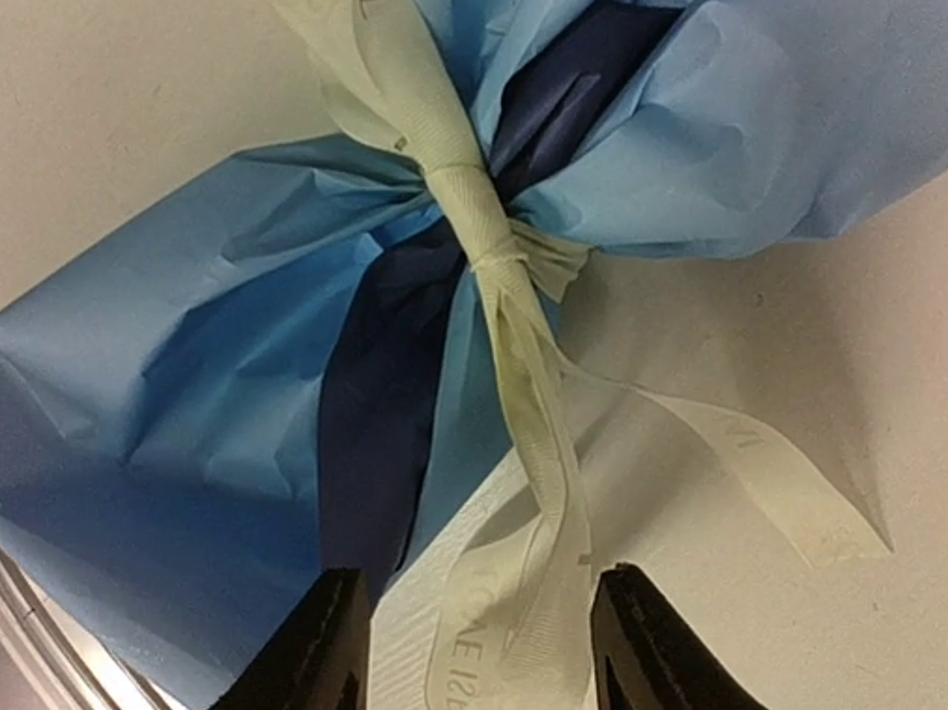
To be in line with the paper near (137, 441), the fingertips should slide 0.092 m left.
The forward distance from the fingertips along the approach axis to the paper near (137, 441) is 0.054 m.
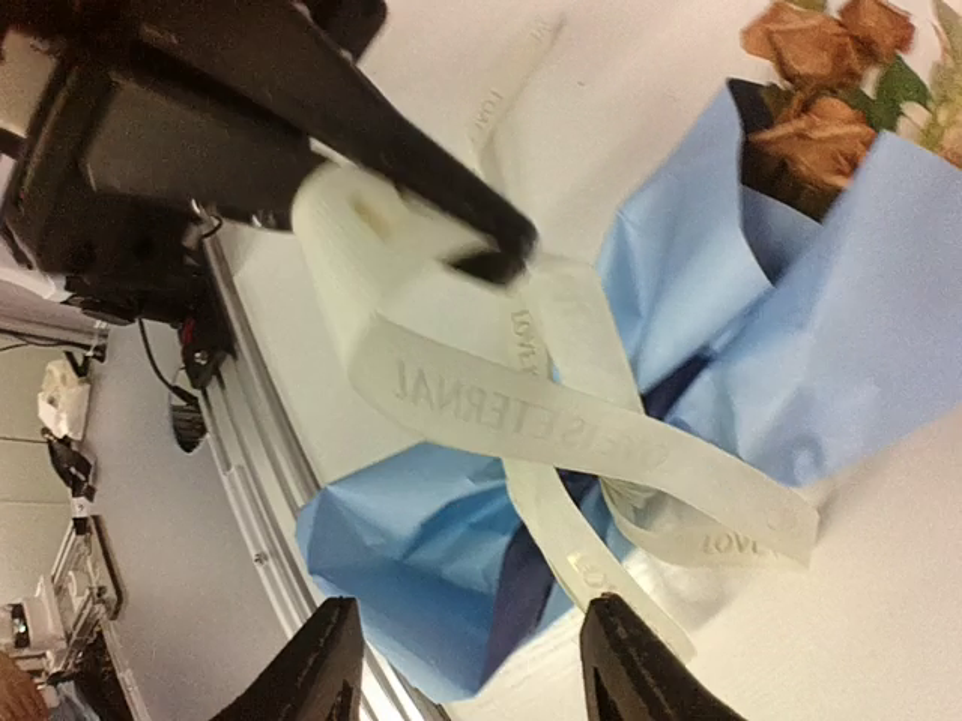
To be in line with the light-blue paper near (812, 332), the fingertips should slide 0.106 m right.
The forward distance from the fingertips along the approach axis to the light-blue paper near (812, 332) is 0.067 m.
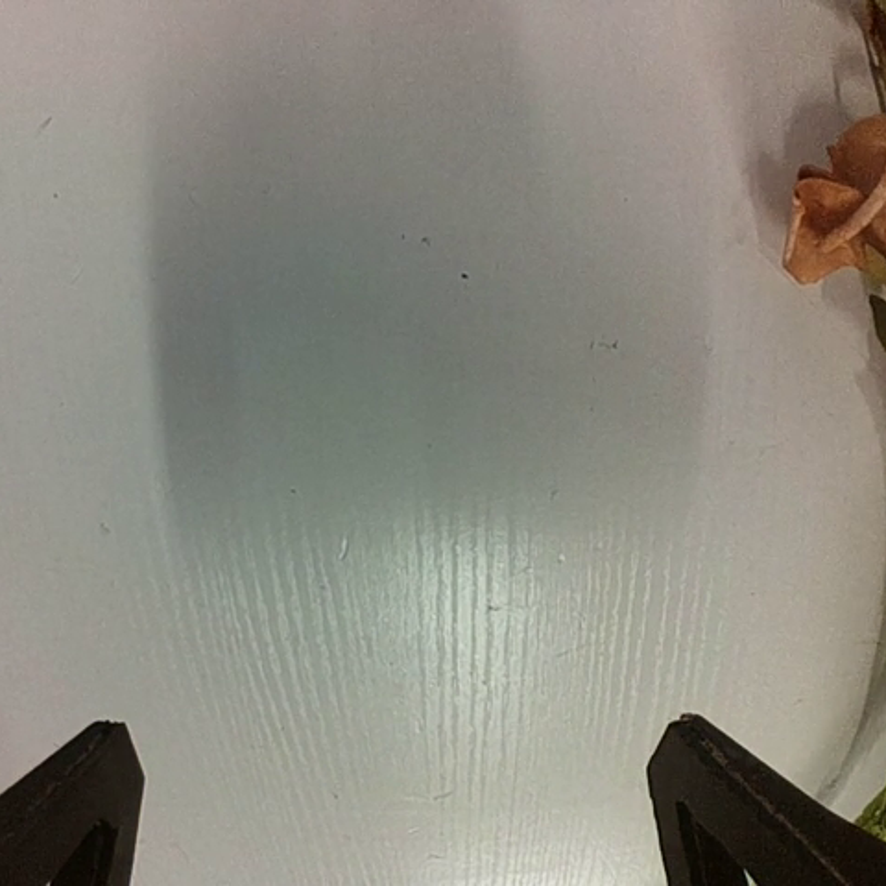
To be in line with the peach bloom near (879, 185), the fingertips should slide 0.099 m right.
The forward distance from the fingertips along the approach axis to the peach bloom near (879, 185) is 0.051 m.
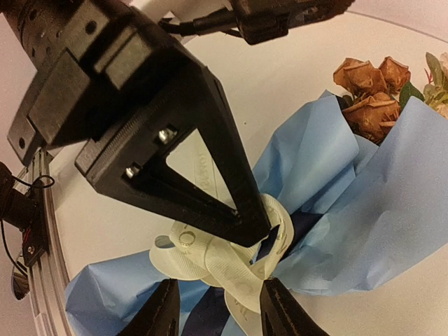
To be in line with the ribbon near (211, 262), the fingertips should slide 0.006 m left.
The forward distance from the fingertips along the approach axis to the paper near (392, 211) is 0.026 m.
